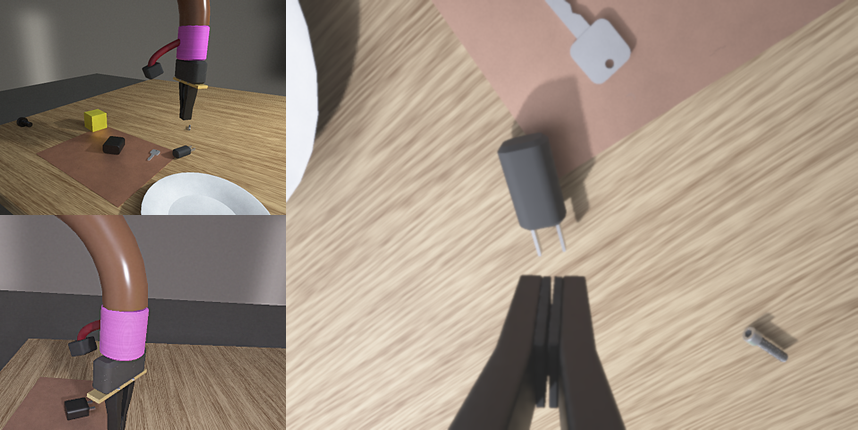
[request] Judge whether the key @ x=592, y=43 lies more than 100mm away from the camera. Write 1 for yes and 0 for no.
[reply] 1
[request] Measure how much further back the bolt @ x=763, y=343 is relative to the plug @ x=534, y=185. (Unit: millimetres) Leave out the unit.
[reply] 51
[request] What's the depth to the point at x=557, y=64 in millimetres? Leave out the unit.
[reply] 180
[request] Could you tell me how far apart the key @ x=592, y=43 and the bolt @ x=763, y=343 really are in millimetres? Leave out the unit.
[reply] 188
[request] Say the depth of the point at x=555, y=270. (Unit: millimetres) Leave out the unit.
[reply] 226
[request] Please determine how far apart the point at x=752, y=277 and the plug @ x=534, y=185 are. (Unit: millimetres) Leave out the unit.
[reply] 133
[request] Say the depth of the point at x=370, y=234. (Unit: millimetres) Leave out the unit.
[reply] 219
